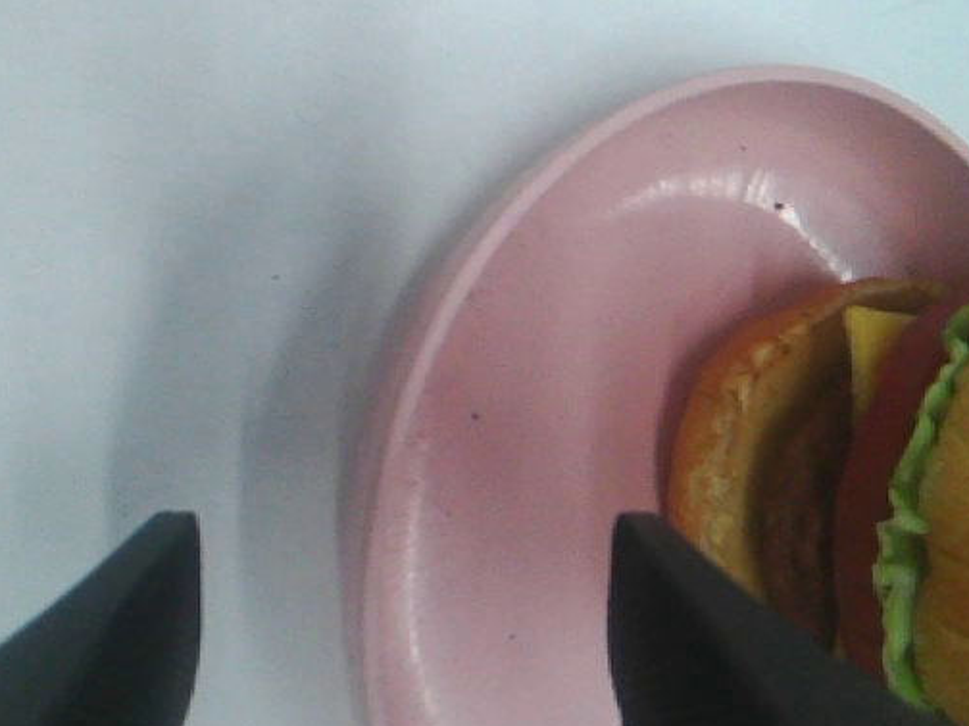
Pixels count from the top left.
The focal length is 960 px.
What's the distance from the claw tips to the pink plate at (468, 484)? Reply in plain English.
Distance from the fingertips to the pink plate at (468, 484): 7.4 cm.

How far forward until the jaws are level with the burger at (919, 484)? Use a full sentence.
The approach-axis offset between the TCP and the burger at (919, 484) is 4.6 cm.

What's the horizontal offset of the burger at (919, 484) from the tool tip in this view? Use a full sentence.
The off-center distance of the burger at (919, 484) from the gripper centerline is 9.0 cm to the right.

